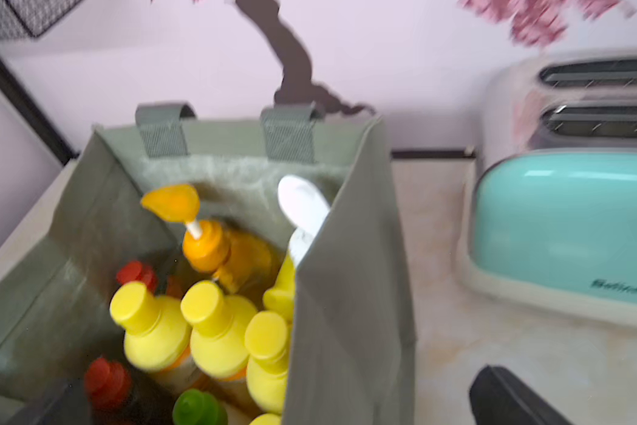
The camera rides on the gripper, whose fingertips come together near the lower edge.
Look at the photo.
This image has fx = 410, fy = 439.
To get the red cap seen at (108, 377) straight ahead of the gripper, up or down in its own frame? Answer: Down.
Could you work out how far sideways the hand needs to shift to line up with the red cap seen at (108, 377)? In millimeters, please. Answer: Left 133 mm.
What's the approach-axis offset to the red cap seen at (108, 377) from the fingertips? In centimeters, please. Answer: 14.6 cm.
